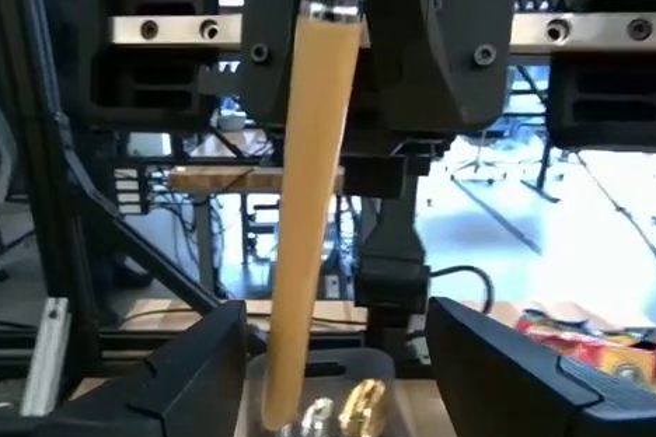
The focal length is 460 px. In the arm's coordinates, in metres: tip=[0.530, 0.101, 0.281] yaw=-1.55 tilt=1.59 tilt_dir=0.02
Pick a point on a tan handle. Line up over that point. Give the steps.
Tan handle: pixel (306, 207)
Where the gripper would land: (347, 324)
Error right in the image ≈ -0.008 m
Error up in the image ≈ -0.021 m, ignoring height (the point only appears above the landing spot because of the viewpoint)
Image right, in the arm's axes = (cos(yaw), sin(yaw)) = (cos(-1.55), sin(-1.55)) = (0.021, -1.000)
Image up, in the arm's axes = (-sin(yaw), cos(yaw)) = (1.000, 0.021)
Move = error right × image right + error up × image up = -0.008 × (0.021, -1.000) + (-0.021) × (1.000, 0.021) = (-0.021, 0.008) m
Target = tip + move = (0.530, 0.101) + (-0.021, 0.008) = (0.509, 0.109) m
Length of the move = √((-0.021)² + 0.008²) = 0.022 m
Lined up before the move (within 0.02 m)? 0.022 ≥ 0.02, so no
